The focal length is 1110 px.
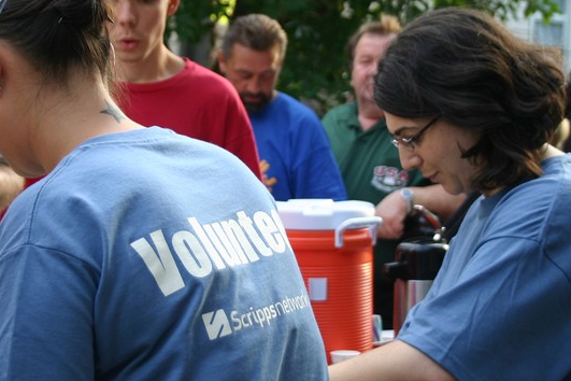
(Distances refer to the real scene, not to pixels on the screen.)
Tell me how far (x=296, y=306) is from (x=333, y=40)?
28.8 feet

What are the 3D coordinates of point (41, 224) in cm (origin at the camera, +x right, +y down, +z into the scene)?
(-33, 5, 149)

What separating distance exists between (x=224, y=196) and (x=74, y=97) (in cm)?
28

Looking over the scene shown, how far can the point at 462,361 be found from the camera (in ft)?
7.10

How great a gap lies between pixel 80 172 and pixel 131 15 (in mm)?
1977

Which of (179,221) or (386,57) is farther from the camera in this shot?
(386,57)

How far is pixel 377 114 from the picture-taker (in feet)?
18.7

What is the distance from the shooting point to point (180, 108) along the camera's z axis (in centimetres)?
353

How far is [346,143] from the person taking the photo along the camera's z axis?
5748 mm

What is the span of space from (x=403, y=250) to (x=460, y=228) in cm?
83

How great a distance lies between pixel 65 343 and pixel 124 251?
15 centimetres

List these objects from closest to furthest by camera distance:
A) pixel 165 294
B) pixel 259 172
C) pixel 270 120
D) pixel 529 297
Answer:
pixel 165 294
pixel 529 297
pixel 259 172
pixel 270 120

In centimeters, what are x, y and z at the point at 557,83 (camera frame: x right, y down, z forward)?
(57, -23, 237)

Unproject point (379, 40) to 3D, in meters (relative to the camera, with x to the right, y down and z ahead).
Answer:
(0.48, -0.78, 5.79)

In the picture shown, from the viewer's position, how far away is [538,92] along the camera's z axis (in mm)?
2321

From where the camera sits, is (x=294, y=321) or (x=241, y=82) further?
(x=241, y=82)

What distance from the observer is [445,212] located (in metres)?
5.11

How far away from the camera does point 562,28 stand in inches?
880

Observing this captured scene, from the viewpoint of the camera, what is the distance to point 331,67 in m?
10.2

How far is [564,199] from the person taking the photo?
86.2 inches

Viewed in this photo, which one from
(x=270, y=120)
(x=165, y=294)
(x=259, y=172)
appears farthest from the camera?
(x=270, y=120)

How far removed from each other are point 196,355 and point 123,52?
6.74 feet

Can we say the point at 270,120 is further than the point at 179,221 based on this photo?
Yes
